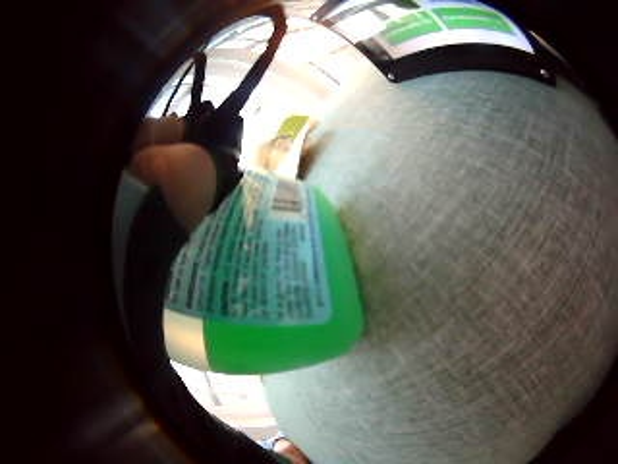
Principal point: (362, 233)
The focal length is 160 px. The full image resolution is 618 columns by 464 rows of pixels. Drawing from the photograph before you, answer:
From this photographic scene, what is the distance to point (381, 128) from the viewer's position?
97 millimetres

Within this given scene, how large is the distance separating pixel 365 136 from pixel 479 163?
8.7cm

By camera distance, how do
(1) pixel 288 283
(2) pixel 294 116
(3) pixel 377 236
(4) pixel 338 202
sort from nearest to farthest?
1. (1) pixel 288 283
2. (3) pixel 377 236
3. (4) pixel 338 202
4. (2) pixel 294 116

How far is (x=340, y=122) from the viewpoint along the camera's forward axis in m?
0.156

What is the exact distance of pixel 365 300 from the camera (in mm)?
71

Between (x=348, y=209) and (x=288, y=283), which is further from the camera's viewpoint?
(x=348, y=209)

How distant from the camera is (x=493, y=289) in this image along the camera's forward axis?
3.7 centimetres

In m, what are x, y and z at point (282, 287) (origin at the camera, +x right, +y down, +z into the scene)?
(-0.026, 0.018, 0.046)

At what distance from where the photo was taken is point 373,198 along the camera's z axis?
0.276 ft

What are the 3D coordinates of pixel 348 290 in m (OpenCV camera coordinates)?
(-0.006, 0.024, 0.064)

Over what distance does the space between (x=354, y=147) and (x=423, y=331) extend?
0.125m

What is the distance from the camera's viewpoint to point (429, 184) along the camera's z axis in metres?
0.063

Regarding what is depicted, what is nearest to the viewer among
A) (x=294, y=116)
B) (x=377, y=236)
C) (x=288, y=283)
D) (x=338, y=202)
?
(x=288, y=283)

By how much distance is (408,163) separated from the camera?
0.240 ft

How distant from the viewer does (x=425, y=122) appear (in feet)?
0.232

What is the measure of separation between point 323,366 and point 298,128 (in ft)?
1.983

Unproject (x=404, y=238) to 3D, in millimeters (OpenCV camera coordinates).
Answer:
(18, 2, 65)

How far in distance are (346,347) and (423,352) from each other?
3.1 cm

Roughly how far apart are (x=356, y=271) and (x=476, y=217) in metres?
0.060

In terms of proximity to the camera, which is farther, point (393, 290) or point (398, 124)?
point (398, 124)

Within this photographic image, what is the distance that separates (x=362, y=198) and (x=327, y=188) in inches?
1.81

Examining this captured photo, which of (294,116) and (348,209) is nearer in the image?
(348,209)

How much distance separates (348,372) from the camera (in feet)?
0.211
